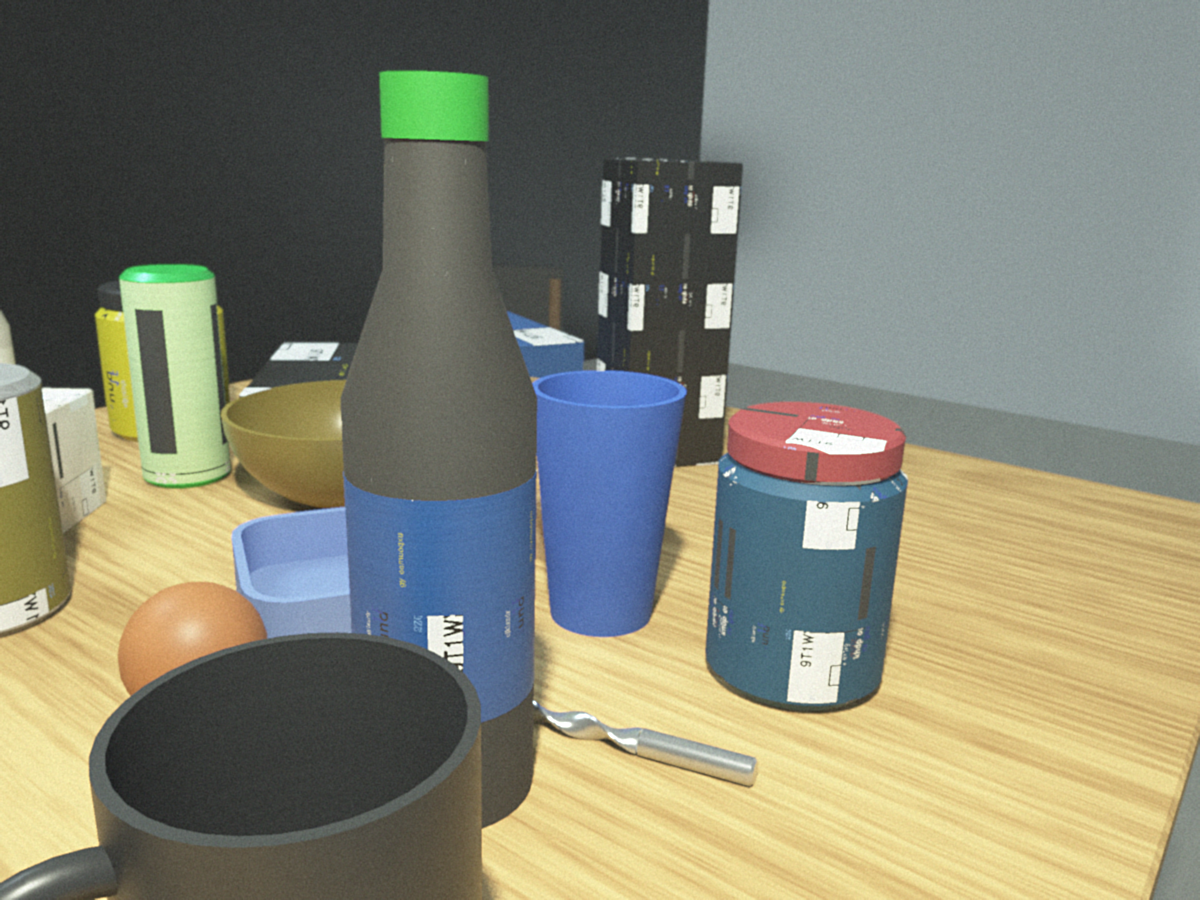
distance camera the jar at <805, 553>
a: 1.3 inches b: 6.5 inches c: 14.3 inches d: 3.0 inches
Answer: c
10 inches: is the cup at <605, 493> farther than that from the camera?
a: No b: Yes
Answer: b
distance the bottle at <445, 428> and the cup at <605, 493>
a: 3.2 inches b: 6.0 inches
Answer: b
